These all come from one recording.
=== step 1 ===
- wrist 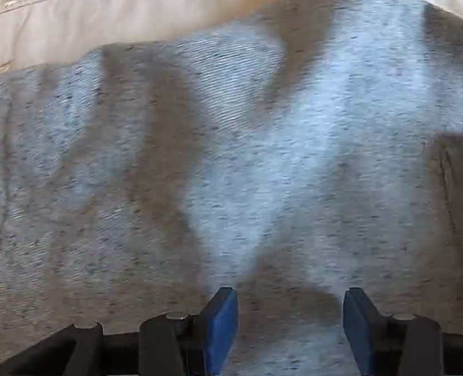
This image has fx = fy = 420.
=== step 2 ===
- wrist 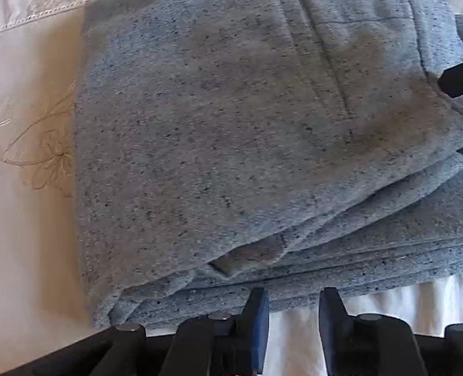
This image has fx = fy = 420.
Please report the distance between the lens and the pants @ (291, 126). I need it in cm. 20.7
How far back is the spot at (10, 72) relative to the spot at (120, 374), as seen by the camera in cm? 21.1
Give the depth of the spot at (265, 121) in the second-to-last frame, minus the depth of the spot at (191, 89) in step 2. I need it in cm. -5.0
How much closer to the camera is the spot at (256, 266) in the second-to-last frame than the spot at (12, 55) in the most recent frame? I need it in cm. 13.1
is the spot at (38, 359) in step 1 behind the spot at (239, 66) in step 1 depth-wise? No.
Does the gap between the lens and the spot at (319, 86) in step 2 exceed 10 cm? Yes.
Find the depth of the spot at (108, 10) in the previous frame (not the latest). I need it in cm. 21.9
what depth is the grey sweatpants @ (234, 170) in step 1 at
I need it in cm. 17.5
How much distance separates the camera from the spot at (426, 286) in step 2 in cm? 20.5
